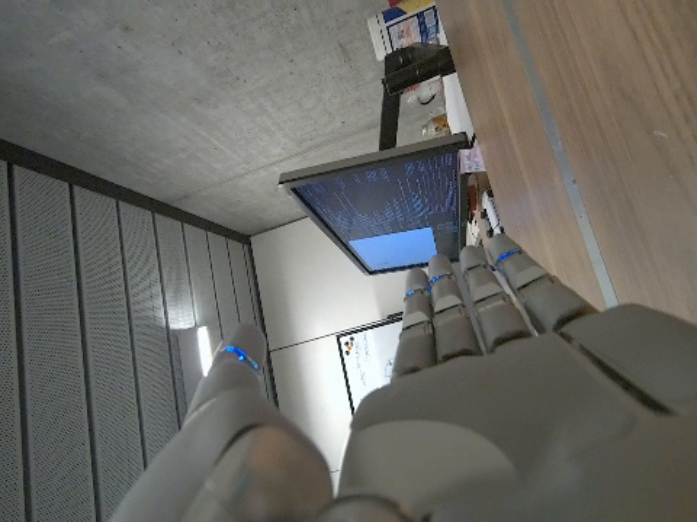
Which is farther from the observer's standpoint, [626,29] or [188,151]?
[188,151]

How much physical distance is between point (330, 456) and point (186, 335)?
118.7 cm

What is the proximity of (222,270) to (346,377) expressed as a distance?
1045 mm

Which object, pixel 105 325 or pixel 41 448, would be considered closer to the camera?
pixel 41 448

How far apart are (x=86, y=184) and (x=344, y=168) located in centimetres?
152.7

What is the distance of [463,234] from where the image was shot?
86.6 centimetres

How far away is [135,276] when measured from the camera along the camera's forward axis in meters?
1.690

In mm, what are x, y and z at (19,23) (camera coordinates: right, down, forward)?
(-879, -587, 1009)

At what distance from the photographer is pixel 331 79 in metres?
1.351

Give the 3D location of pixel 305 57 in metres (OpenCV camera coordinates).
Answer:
(-0.148, -0.687, 1.243)

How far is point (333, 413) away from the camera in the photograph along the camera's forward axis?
2.215 metres

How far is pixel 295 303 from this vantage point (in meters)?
2.452

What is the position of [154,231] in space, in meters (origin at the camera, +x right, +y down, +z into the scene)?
(-1.019, -0.140, 1.857)

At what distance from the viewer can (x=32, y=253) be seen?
1330 millimetres

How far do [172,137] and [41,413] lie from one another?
3.450 ft

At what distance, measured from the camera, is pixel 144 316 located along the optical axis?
1.663 meters

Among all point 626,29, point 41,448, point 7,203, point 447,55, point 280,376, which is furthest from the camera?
point 280,376

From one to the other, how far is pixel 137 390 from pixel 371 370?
117.1cm

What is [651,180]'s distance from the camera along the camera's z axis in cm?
15.4

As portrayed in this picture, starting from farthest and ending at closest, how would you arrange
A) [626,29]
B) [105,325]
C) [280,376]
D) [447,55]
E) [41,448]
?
[280,376]
[105,325]
[41,448]
[447,55]
[626,29]

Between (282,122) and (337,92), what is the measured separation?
290 millimetres

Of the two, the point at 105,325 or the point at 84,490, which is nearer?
the point at 84,490

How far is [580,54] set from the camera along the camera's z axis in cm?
19.1
